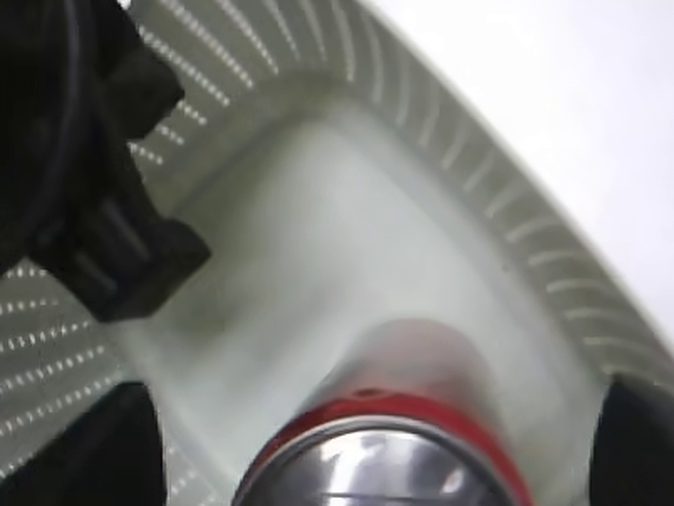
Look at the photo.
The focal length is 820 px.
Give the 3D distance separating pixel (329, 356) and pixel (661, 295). 13.7 centimetres
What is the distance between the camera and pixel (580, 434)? 33.0 centimetres
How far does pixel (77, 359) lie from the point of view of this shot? 30.0 centimetres
